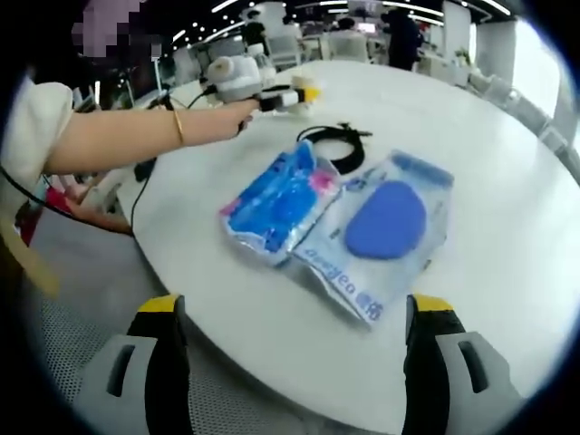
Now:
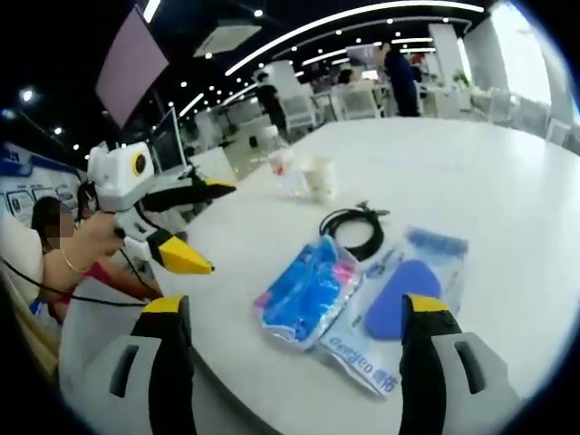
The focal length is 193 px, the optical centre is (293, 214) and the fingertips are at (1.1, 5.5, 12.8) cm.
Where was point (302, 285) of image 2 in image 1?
[275, 190]
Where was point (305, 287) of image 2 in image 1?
[278, 195]
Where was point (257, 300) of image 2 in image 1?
[225, 208]
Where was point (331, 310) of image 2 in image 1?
[307, 219]
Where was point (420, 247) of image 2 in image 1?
[405, 170]
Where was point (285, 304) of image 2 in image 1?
[255, 206]
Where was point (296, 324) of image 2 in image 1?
[267, 234]
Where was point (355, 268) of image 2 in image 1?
[334, 179]
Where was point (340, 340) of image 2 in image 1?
[316, 252]
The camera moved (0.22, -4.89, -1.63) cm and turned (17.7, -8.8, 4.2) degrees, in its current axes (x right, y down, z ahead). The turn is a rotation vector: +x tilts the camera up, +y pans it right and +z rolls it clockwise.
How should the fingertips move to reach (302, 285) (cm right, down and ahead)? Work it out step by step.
Match in image 1: (275, 190)
Lens distortion: too large to triangulate
Depth ≈ 21.3 cm
Right of the camera ≈ 1.0 cm
Down from the camera ≈ 8.4 cm
Offset = (right, down, depth) − fingertips = (1.0, 8.4, 21.3) − (1.1, 5.5, 12.8) = (-0.1, 2.9, 8.5) cm
Between the fingers? no
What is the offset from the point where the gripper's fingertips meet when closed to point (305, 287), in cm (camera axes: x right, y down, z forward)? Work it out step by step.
Match in image 1: (278, 195)
Lens distortion: too large to triangulate
Depth ≈ 21.5 cm
Right of the camera ≈ 1.4 cm
Down from the camera ≈ 8.7 cm
Offset = (right, down, depth) − fingertips = (1.4, 8.7, 21.5) − (1.1, 5.5, 12.8) = (0.3, 3.2, 8.7) cm
Between the fingers? no
